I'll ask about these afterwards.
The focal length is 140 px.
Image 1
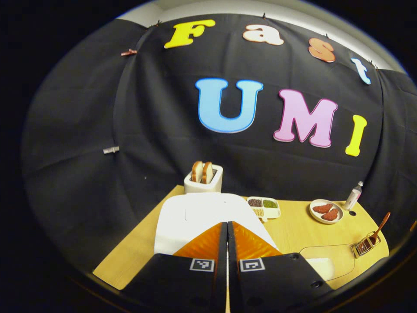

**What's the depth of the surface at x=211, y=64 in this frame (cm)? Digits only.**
57.8

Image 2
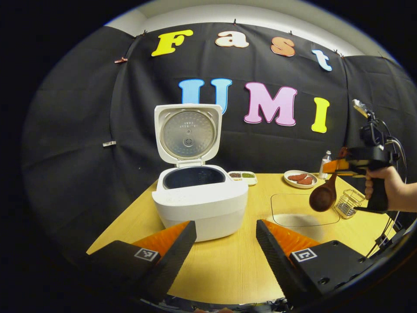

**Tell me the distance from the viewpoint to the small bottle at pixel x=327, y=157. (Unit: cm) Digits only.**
59.6

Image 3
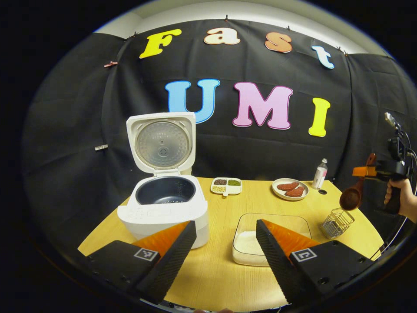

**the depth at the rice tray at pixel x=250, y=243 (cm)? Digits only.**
31.6

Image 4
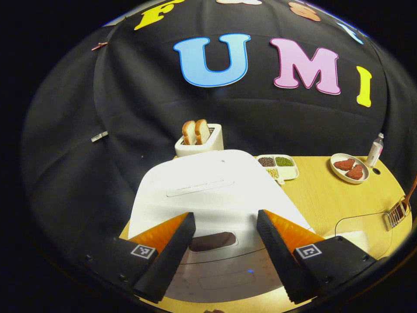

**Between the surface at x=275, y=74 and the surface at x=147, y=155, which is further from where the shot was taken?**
surface at x=147, y=155

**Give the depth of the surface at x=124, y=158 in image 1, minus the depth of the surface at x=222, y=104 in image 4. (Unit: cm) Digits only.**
21.3

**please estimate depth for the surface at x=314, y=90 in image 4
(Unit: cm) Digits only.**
39.9

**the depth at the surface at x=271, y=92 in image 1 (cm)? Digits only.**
55.9

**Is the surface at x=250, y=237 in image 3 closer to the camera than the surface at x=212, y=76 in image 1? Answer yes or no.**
Yes

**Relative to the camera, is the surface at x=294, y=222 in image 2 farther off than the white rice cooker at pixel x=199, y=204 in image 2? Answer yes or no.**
Yes

